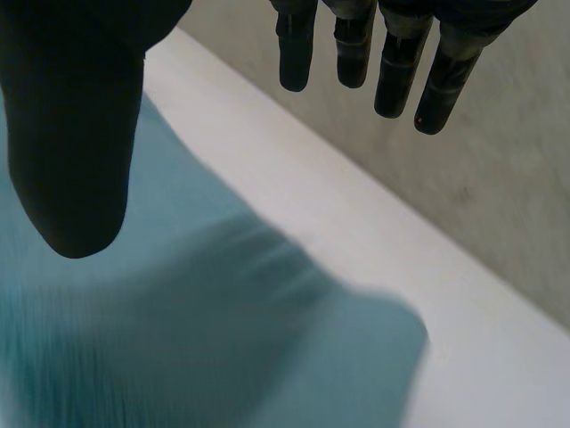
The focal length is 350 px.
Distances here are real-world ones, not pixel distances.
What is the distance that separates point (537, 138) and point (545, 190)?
7.8 centimetres

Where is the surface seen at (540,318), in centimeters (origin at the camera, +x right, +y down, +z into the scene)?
(39.4, 16.4, 53.0)

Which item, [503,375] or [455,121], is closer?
[503,375]

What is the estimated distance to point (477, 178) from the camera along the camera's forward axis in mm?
561

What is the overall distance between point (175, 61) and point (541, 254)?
695 millimetres

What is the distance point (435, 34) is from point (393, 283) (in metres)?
0.40

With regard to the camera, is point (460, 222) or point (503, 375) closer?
point (503, 375)

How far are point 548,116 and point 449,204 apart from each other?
7.27 inches

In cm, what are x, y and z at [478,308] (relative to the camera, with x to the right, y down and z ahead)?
(26.9, 13.4, 47.6)

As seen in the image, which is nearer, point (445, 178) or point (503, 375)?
point (503, 375)

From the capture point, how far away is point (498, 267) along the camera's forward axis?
0.57 meters

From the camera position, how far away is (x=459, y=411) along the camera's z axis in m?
0.34

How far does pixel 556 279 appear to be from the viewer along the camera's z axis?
1.746 feet

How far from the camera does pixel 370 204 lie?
0.56 meters

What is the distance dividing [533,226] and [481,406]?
12.22 inches

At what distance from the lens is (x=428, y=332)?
1.315 ft

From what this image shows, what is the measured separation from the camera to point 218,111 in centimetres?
56.5

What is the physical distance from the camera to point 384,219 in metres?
0.54

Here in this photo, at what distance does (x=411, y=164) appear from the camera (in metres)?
0.61

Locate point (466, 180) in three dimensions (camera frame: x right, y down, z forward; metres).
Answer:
(0.302, -0.050, 0.571)

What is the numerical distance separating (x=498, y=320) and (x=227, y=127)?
0.47m
